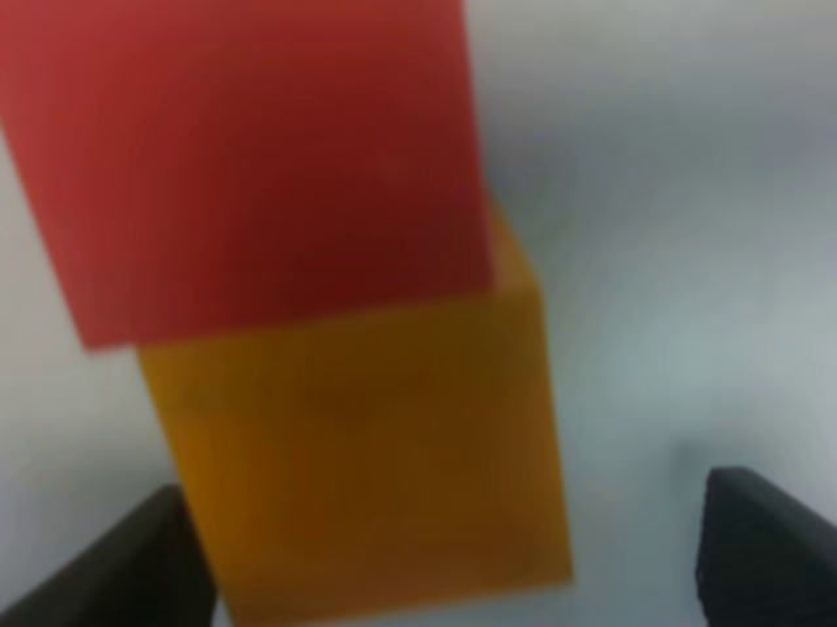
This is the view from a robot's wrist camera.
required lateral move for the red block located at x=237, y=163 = left
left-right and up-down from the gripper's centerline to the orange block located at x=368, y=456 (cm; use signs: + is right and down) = [-1, -2]
